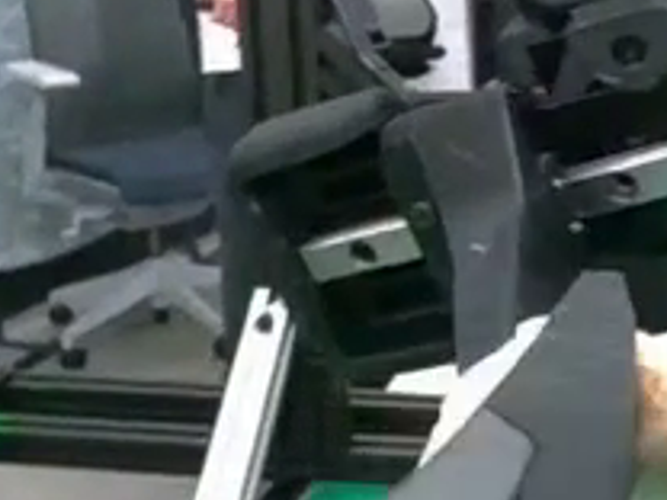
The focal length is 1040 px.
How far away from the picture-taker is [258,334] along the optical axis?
54.2 centimetres

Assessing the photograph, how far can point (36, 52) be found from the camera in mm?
3069

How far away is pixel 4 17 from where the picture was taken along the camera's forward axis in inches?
119.57

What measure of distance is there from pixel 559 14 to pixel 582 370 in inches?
5.15

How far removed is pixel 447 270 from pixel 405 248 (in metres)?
0.023

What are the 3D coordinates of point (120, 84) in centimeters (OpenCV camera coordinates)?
(-58.7, -47.9, 318.1)

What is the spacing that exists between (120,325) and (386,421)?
2.744 meters

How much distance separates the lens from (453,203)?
0.183 meters

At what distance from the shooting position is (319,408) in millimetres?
564

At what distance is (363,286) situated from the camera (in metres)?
0.235

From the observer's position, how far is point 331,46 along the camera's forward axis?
19.69 inches

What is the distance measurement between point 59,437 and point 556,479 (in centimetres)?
59.2

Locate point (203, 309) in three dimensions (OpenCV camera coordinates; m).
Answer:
(-0.349, 0.163, 3.207)

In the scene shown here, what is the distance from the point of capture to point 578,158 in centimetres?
20.2

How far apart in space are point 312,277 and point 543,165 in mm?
60

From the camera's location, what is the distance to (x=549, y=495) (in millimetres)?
63

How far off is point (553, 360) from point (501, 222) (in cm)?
9.0

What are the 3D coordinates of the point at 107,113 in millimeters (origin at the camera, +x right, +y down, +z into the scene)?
(-615, -393, 3165)
